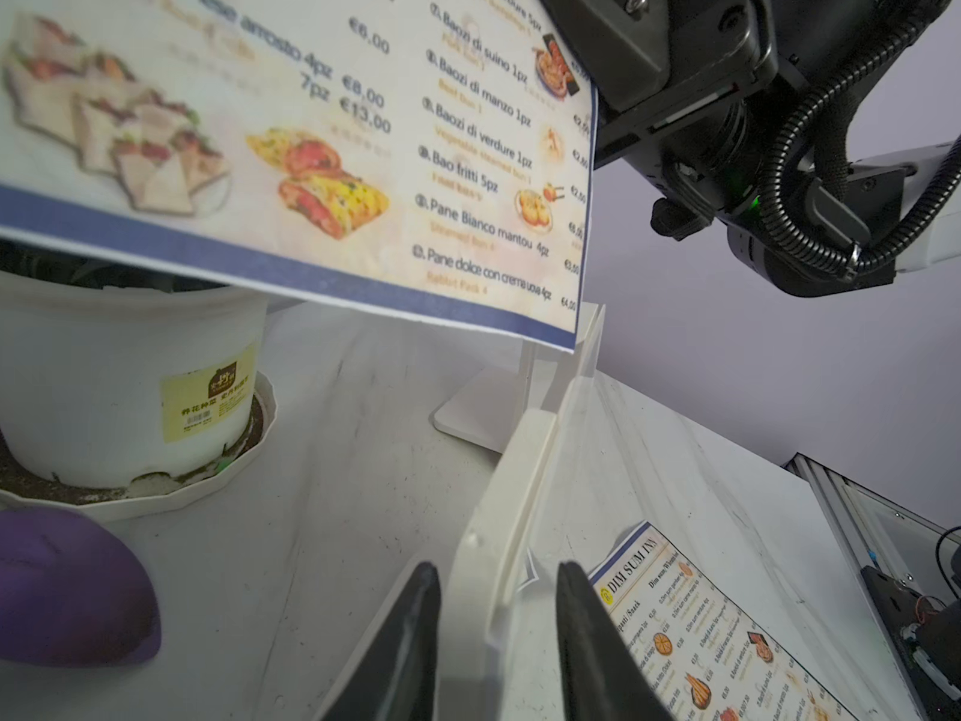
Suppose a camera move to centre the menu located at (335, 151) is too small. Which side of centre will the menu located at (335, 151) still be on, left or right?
Left
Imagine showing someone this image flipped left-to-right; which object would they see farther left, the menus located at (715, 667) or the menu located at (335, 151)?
The menus
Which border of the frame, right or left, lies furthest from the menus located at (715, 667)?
Left
